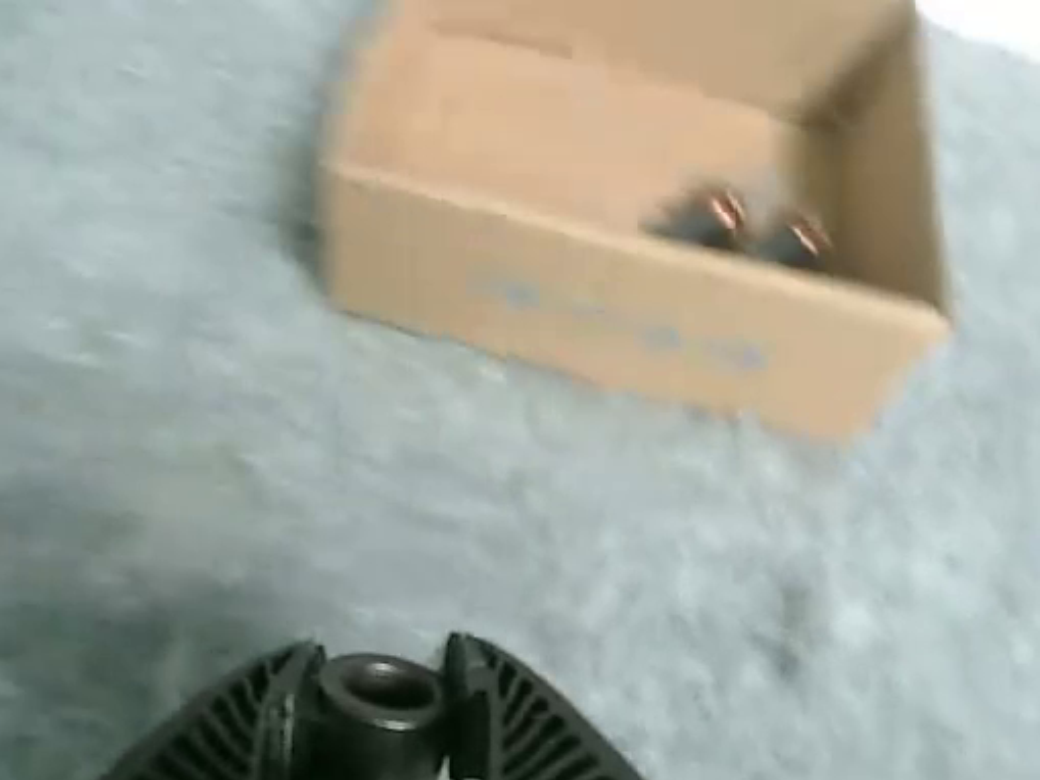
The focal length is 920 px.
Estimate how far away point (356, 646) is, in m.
0.21
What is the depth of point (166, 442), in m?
0.23
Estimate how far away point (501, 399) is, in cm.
25.1
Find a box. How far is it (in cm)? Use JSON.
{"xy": [511, 137], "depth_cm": 30.7}
